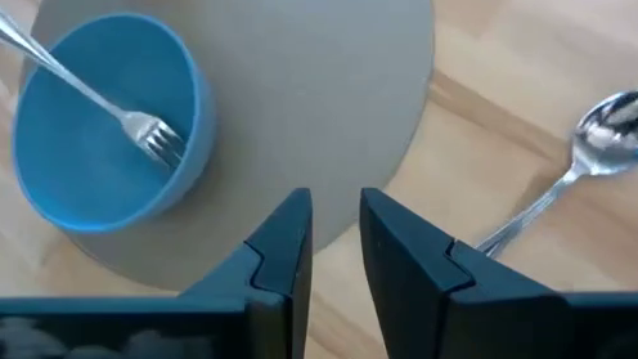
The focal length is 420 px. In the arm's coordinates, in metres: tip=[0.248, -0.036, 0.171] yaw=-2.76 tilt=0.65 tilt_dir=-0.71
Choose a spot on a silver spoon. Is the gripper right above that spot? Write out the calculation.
Silver spoon: at (621, 130)
Going straight down, the gripper lands at: (410, 221)
Offset right in the picture ≈ 0.125 m
Offset up in the picture ≈ 0.051 m
Picture right, in the arm's axes = (cos(yaw), sin(yaw)) = (cos(-2.76), sin(-2.76)) = (-0.928, -0.372)
Picture up, in the arm's axes = (-sin(yaw), cos(yaw)) = (0.372, -0.928)
Move = offset right · picture right + offset up · picture up = 0.125 · (-0.928, -0.372) + 0.051 · (0.372, -0.928) = (-0.097, -0.094) m
Goal = tip + move = (0.248, -0.036) + (-0.097, -0.094) = (0.151, -0.130) m
Distance to move = √((-0.097)² + (-0.094)²) = 0.135 m
Lined up (within 0.02 m)? 0.135 ≥ 0.02, so no
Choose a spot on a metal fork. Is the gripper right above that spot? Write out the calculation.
Metal fork: at (149, 133)
Going straight down, the gripper lands at: (410, 221)
Offset right in the picture ≈ -0.186 m
Offset up in the picture ≈ 0.066 m
Picture right, in the arm's axes = (cos(yaw), sin(yaw)) = (cos(-2.76), sin(-2.76)) = (-0.928, -0.372)
Picture up, in the arm's axes = (-sin(yaw), cos(yaw)) = (0.372, -0.928)
Move = offset right · picture right + offset up · picture up = -0.186 · (-0.928, -0.372) + 0.066 · (0.372, -0.928) = (0.197, 0.008) m
Goal = tip + move = (0.248, -0.036) + (0.197, 0.008) = (0.445, -0.028) m
Distance to move = √(0.197² + 0.008²) = 0.197 m
Lined up (within 0.02 m)? 0.197 ≥ 0.02, so no
